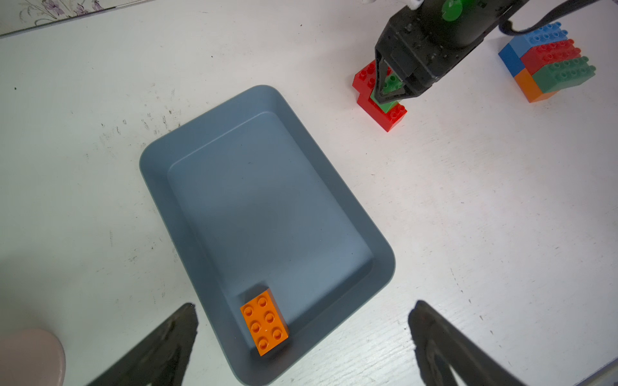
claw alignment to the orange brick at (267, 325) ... Left: 3.9 cm, down: 12.6 cm.
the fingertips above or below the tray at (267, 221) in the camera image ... Below.
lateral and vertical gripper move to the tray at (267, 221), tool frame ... Left: 4.8 cm, down: 6.8 cm.
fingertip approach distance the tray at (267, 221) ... 16.3 cm.
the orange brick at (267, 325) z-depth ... 22.0 cm.
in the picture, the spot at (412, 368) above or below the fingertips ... Below.
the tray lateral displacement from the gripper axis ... Left: 4.8 cm.
